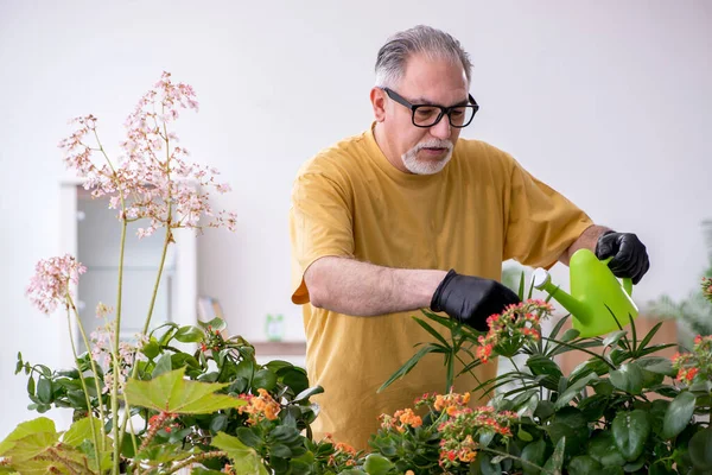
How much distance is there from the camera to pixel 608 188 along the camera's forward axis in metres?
5.14

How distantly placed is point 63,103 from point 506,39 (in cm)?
252

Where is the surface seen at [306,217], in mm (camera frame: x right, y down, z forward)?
(-93, -37, 1710)

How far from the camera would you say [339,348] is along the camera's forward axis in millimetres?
1836

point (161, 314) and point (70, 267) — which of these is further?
point (161, 314)

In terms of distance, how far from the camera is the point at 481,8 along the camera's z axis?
5168 mm

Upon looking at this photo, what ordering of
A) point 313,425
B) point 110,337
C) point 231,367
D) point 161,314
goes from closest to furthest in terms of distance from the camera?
point 110,337 < point 231,367 < point 313,425 < point 161,314

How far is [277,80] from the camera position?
5.11m

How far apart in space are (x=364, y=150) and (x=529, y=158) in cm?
332

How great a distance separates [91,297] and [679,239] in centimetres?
325

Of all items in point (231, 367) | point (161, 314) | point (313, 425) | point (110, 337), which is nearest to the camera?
point (110, 337)

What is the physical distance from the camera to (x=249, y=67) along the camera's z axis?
16.8 feet

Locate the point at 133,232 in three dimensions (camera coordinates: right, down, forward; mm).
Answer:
(-1200, -29, 4898)

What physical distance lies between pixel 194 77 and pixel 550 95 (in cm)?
201

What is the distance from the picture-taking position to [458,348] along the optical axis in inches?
44.1

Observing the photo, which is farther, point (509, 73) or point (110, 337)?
point (509, 73)

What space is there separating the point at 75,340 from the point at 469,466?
433 cm

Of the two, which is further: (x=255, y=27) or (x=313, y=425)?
(x=255, y=27)

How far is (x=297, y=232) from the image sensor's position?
5.73 feet

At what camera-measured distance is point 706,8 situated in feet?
17.2

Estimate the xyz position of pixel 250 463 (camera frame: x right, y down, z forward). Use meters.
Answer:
(-0.09, 0.19, 0.76)

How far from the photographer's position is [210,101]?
5.07 m

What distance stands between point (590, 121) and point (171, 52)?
7.88 feet
